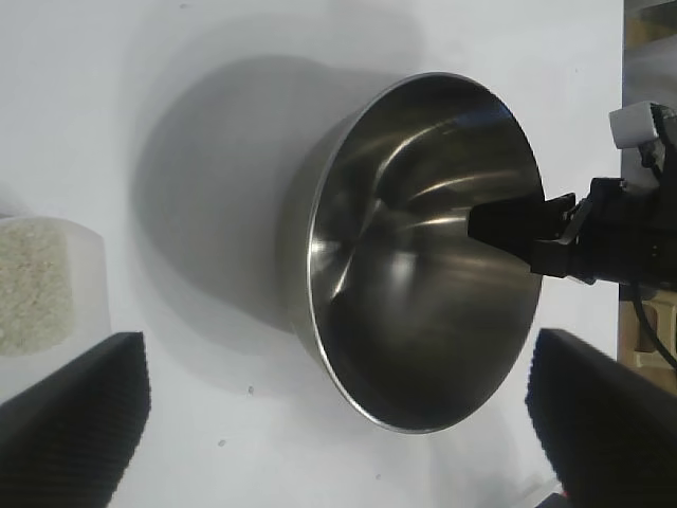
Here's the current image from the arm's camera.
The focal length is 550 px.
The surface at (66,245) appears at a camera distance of 288 mm.
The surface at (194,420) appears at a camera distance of 354 mm.
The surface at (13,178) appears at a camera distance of 281 mm.
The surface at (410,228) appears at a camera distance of 408 mm.
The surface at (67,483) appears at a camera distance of 90 mm.
